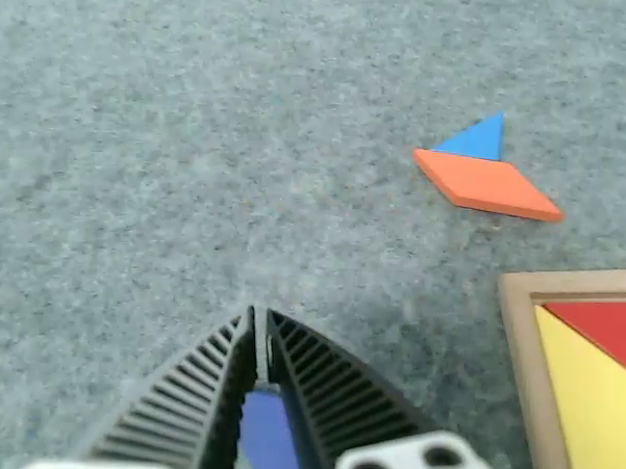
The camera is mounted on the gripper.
Depth to pixel x=247, y=128, please.
=> about 26.6 centimeters
Pixel x=602, y=43 from pixel x=247, y=128, distance?
=> about 20.8 centimeters
Depth estimate for pixel x=172, y=70, please.
=> about 29.0 centimeters
Estimate the camera's range to pixel x=541, y=216.
=> about 22.4 centimeters
Let me know the depth of pixel x=602, y=43.
=> about 27.1 centimeters
I'm wondering how far pixel x=29, y=108 is from pixel x=172, y=70.
=> about 8.6 centimeters
What's the camera's distance to pixel x=76, y=68?
=> about 29.1 centimeters
Pixel x=76, y=68 from pixel x=333, y=133, distance?
=> about 16.7 centimeters
